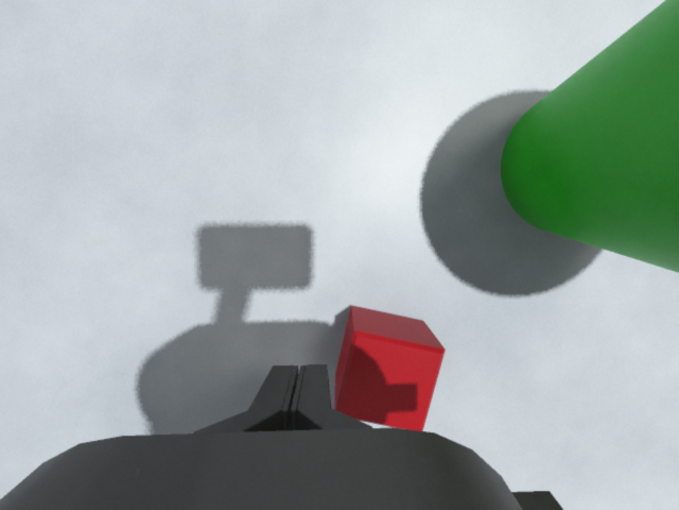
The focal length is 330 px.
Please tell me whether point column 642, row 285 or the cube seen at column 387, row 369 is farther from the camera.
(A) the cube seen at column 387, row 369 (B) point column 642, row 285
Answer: (B) point column 642, row 285
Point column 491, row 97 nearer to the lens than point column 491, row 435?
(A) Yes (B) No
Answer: (A) Yes
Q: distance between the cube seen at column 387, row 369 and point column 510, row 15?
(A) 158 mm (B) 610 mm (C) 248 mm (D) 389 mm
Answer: (A) 158 mm
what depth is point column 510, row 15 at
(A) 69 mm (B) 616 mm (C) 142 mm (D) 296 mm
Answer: (C) 142 mm
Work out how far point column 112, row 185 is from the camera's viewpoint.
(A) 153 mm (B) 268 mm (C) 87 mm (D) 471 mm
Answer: (A) 153 mm
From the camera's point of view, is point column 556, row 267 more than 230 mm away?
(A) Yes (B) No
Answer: (B) No
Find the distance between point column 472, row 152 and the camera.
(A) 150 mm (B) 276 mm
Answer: (A) 150 mm
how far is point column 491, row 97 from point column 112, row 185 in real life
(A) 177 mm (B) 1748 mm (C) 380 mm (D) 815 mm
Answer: (A) 177 mm
